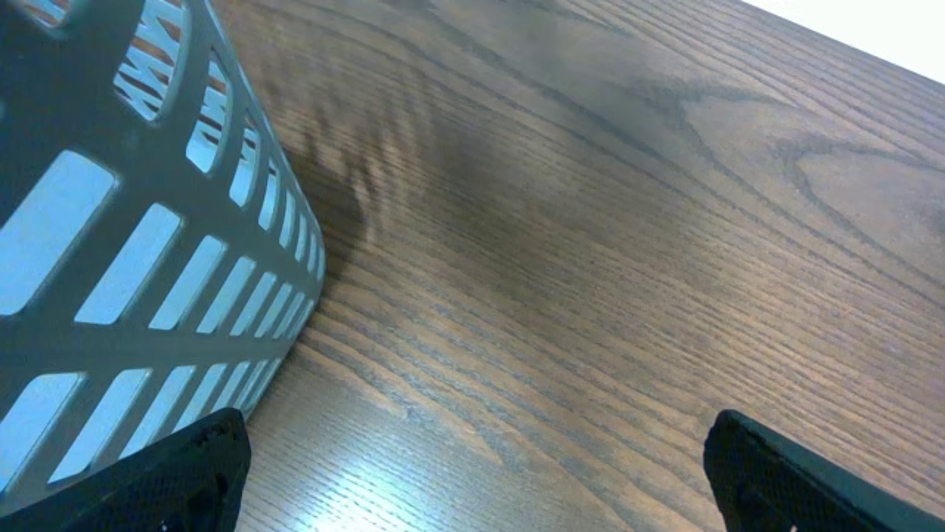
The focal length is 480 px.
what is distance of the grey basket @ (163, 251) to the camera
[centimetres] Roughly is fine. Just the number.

10

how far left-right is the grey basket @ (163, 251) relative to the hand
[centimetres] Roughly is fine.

left: 6

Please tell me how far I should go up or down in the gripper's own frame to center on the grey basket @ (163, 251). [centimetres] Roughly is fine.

up: 3

